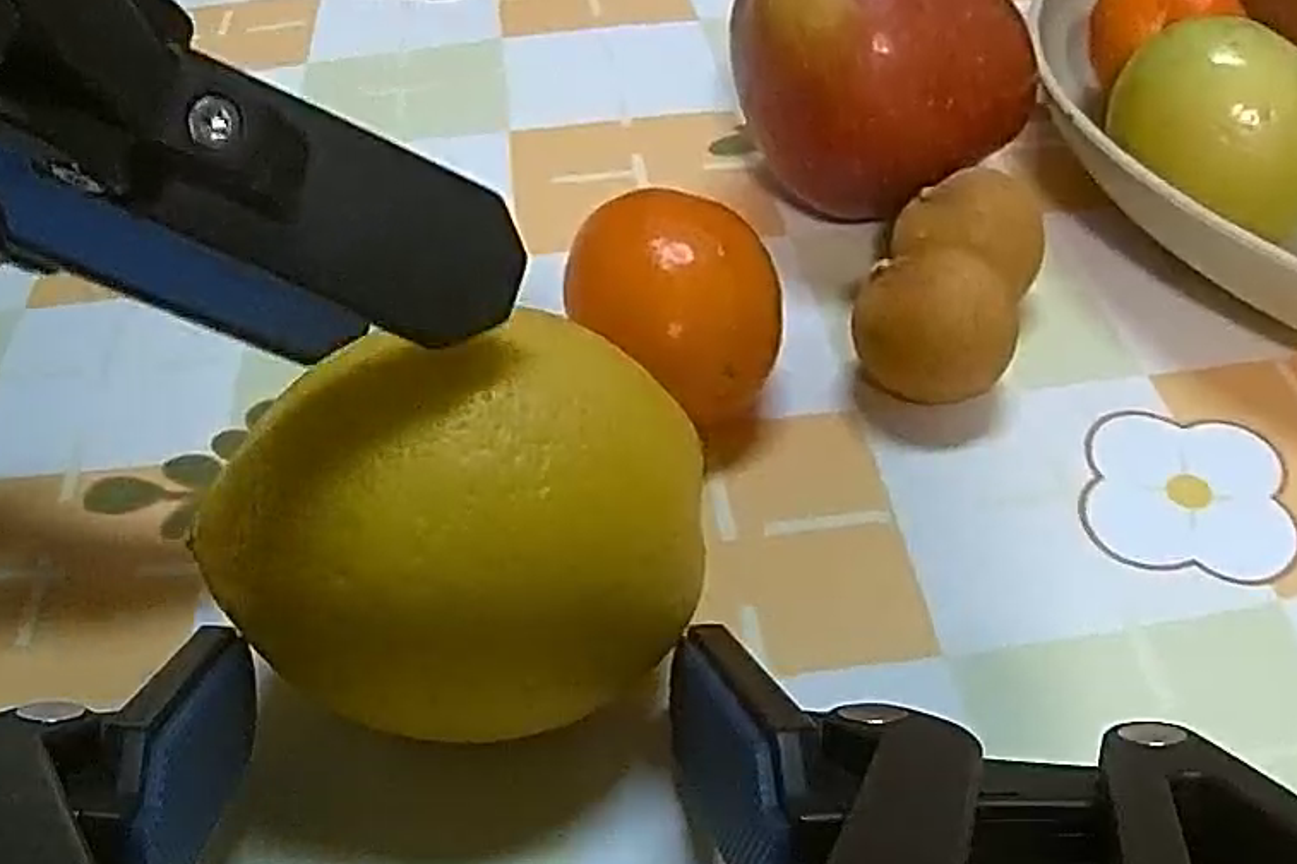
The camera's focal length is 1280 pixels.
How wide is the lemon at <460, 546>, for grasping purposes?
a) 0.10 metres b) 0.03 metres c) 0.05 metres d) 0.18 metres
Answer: c
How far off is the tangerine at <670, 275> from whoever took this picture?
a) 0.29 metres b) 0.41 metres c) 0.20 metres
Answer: c
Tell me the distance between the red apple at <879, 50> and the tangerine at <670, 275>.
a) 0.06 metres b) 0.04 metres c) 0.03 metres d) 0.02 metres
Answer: a
